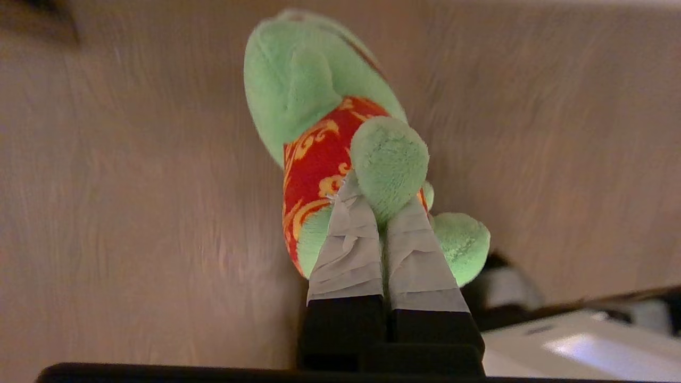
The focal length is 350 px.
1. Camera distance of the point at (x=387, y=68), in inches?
Approximately 28.0in
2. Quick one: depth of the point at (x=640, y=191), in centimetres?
Approximately 97.4cm
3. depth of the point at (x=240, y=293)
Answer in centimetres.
Approximately 74.0cm
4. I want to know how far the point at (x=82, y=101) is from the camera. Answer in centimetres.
Approximately 56.6cm
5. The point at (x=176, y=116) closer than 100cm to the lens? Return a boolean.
True
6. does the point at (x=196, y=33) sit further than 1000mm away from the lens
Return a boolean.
False
